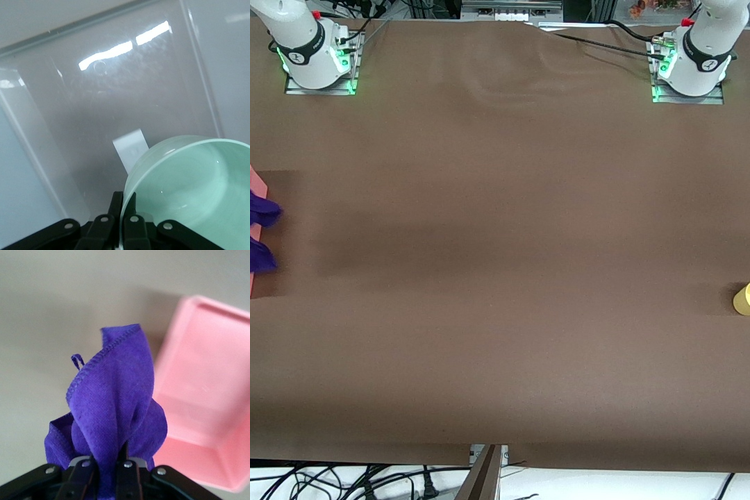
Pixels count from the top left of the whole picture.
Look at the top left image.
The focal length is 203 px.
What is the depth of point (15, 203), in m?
0.221
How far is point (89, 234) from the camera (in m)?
0.099
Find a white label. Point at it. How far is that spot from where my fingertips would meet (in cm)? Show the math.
Where the fingertips would meet: at (124, 203), depth ≈ 16.4 cm
White label: at (131, 147), depth ≈ 23.0 cm
Ahead = object depth − fingertip depth = 23.0 − 16.4 = 6.6 cm
Right of the fingertips ≈ 0.4 cm
Down from the fingertips ≈ -3.9 cm
Distance = √(ahead² + right² + down²) = √(6.6² + 0.4² + (-3.9)²) = 7.7 cm
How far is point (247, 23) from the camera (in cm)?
21.6
